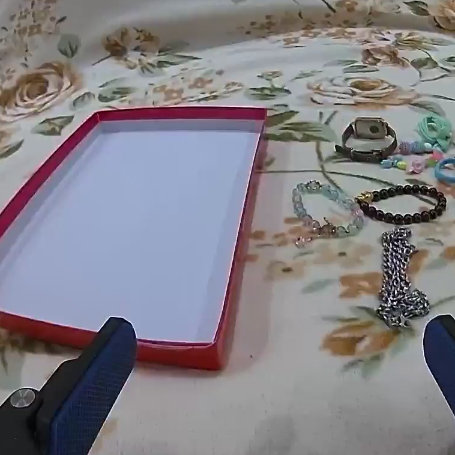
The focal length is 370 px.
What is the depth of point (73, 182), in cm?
33.3
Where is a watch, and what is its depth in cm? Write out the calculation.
Position in the image: (365, 128)
Opposite edges: (341, 140), (397, 140)
Span in the image = 397 - 341 = 56 px
Actual span ≈ 5.9 cm
Depth = focal length × actual span / span in the image = 370 × 5.9 / 56 = 39.0 cm
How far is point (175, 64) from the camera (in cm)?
58.5
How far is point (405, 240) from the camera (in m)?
0.257
